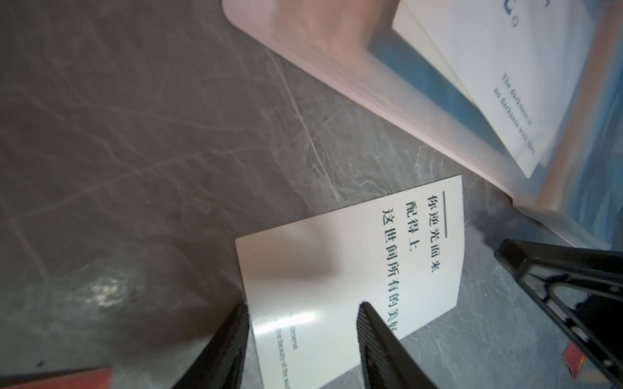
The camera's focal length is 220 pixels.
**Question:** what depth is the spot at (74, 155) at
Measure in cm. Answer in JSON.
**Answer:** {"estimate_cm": 6.7}

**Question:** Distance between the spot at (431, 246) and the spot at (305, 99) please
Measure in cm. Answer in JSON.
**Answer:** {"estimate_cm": 11.7}

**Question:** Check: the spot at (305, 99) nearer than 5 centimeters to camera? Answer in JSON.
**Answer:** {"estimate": false}

